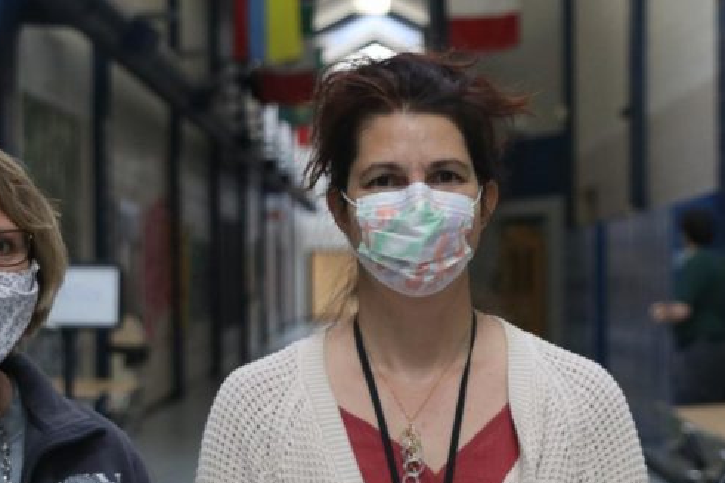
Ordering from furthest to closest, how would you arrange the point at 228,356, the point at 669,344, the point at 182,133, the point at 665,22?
the point at 228,356 > the point at 182,133 > the point at 665,22 > the point at 669,344

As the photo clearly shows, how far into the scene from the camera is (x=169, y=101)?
44.3ft

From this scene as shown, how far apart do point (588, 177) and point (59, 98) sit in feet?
20.0

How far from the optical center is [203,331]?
60.6ft

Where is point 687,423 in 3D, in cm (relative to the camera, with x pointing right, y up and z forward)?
(154, -86, 618)

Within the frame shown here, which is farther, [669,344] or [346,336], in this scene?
[669,344]

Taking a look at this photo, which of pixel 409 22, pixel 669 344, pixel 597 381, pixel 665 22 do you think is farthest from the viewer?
pixel 409 22

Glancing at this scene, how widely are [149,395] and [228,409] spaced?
12373 millimetres

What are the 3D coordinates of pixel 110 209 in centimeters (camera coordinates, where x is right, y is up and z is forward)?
(-233, 30, 1229)

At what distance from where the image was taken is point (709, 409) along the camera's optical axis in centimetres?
654

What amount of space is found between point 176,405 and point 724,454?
33.1 feet

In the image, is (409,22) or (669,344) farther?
(409,22)

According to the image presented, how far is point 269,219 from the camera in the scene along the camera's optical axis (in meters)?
30.8

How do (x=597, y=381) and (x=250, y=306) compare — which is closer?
(x=597, y=381)

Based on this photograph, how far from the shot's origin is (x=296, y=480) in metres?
1.74

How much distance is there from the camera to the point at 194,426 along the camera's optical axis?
1261 centimetres

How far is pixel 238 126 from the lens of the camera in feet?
63.2

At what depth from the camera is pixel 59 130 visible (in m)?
10.9

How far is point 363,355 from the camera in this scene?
1.85 meters

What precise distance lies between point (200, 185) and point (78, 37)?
728cm

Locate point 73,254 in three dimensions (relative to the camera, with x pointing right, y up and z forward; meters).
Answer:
(-2.35, -0.11, 10.85)

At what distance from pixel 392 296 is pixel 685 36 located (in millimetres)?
8427

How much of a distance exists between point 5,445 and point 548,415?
74 centimetres
